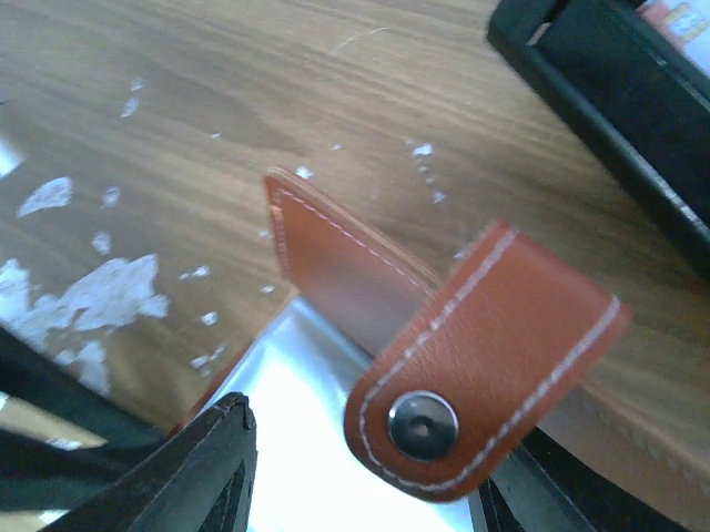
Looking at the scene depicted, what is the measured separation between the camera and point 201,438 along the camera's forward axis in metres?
0.07

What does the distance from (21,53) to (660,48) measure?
25.1 cm

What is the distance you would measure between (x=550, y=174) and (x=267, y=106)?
10.8 centimetres

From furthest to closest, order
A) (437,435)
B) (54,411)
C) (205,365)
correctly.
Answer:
(205,365), (54,411), (437,435)

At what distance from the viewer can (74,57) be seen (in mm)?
193

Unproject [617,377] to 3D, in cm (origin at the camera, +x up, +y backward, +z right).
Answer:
(-3.3, -13.1, 8.0)

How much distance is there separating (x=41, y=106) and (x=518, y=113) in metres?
0.20

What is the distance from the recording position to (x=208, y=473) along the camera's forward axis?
2.79 inches

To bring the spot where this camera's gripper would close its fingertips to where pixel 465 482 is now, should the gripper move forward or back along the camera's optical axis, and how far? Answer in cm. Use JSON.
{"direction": "back", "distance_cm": 3.4}

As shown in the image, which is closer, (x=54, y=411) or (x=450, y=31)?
(x=54, y=411)

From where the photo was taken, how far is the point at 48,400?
12.5cm

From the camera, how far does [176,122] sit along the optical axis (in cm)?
17.7

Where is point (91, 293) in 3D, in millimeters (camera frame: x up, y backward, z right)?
(-10, -172, -106)

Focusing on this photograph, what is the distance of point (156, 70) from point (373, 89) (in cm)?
9.5

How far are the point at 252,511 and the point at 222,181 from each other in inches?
4.71

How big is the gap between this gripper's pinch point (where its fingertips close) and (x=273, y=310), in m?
0.07

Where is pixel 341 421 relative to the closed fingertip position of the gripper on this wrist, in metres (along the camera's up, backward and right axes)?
(-0.018, -0.048, -0.006)

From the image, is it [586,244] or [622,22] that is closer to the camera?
[622,22]

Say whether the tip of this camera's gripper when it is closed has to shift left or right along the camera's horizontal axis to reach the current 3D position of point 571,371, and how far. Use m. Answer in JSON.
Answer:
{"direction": "right", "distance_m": 0.029}

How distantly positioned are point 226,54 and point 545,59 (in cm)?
12.4

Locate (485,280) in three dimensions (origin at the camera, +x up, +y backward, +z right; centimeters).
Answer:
(-0.2, -6.1, 1.8)

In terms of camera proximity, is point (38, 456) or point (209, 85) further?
point (209, 85)

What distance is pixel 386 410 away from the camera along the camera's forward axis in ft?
0.21

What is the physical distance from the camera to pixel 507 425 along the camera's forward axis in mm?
60

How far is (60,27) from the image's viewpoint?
0.20 m

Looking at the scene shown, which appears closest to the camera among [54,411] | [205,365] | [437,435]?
[437,435]

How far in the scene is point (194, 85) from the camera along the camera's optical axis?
0.583 ft
